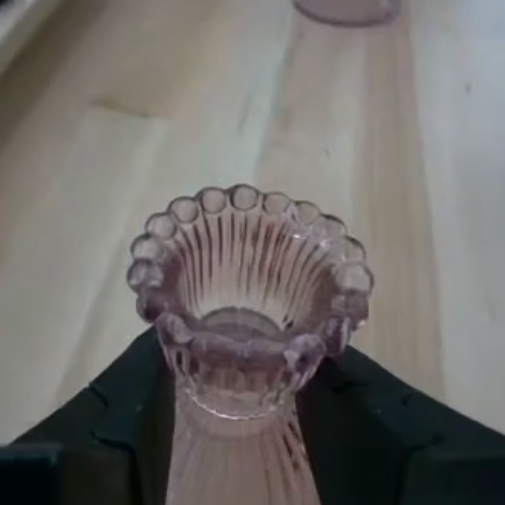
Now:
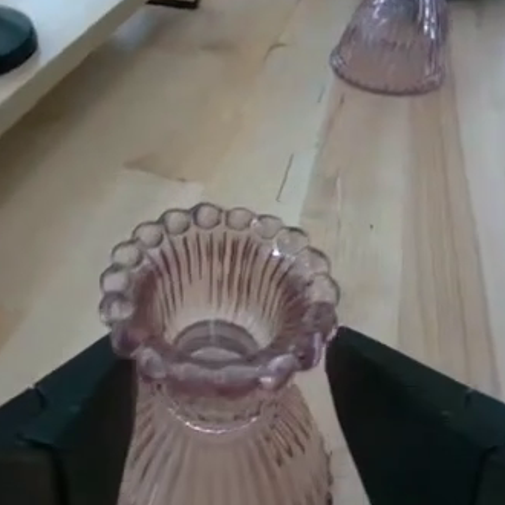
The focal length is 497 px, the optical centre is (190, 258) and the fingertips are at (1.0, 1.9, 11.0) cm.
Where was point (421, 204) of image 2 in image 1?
[373, 130]
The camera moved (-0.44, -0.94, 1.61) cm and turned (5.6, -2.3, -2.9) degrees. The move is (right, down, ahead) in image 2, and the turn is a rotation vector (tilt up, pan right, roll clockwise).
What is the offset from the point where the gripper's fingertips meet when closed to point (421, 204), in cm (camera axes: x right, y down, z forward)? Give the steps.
In image 1: (373, 130)
Lens distortion: small
Corrected for the turn = (373, 130) rotated by (-5.6, 2.3, 2.9) degrees = (397, 189)
Shift in x = 397 - 421 = -24 px
Pixels from centre = 397 - 190 = 207 px
Depth = (focal length × move right - pixels from centre × move ahead) / shift = (497 × (-0.44) - 207 × 1.61) / (-24) = (-218.68 - 333.27) / (-24) = -551.95 / (-24) = 23.0 cm
Right of the camera = (x - centre x) × depth / focal length = (421 - 190) × 23.0 / 497 = 10.7 cm
Down from the camera = (y - centre y) × depth / focal length = (204 - 258) × 23.0 / 497 = -2.5 cm
From the fingertips = (right, down, depth) - fingertips = (10.7, -2.5, 23.0) - (1.0, 1.9, 11.0) = (9.7, -4.4, 12.0) cm
If I closed now, would that point be between the fingertips? no
